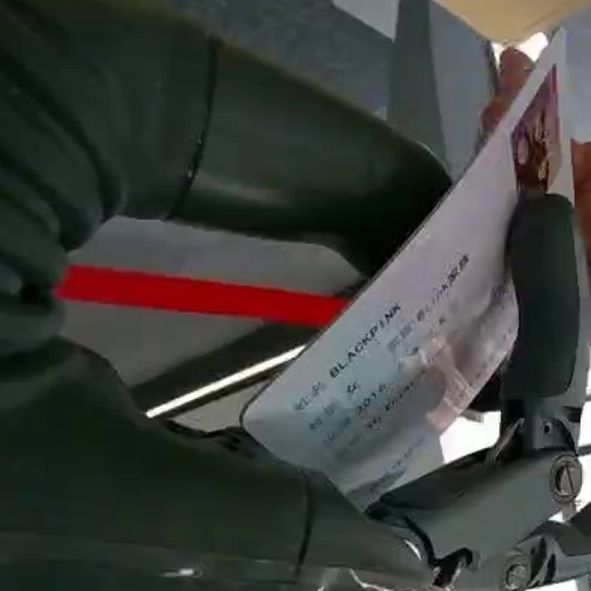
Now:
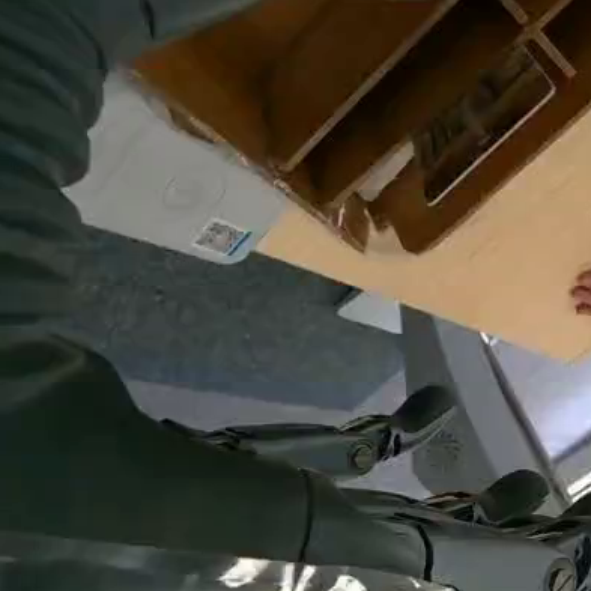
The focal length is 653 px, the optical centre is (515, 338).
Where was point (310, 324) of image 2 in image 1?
[302, 7]
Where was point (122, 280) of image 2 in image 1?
out of view
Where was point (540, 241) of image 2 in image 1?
out of view
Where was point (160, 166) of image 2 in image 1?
out of view
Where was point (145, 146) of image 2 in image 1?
out of view
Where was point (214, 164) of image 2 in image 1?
out of view
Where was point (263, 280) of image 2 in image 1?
out of view
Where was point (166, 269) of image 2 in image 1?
out of view
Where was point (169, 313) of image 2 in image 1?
out of view
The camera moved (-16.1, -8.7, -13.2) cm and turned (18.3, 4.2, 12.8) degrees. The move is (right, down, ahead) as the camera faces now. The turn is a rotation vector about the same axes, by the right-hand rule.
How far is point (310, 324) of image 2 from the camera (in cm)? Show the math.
Same point in image 1: (302, 7)
Lens distortion: small
Without the rotation = (302, 7) rotated by (-18.3, -4.2, -12.8) degrees = (227, 287)
Shift in x = 227 - 310 = -83 px
Pixels from centre = 227 - 515 = -288 px
Depth = (focal length * move right - pixels from centre * move ahead) / shift = (653 * (-16.1) - (-288) * (-13.2)) / (-83) = (-10513.3 - 3801.6) / (-83) = -14314.9 / (-83) = 172.5 cm
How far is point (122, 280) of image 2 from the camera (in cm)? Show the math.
Same point in image 1: out of view, so can't triangulate
Depth by eye: about 133.3 cm
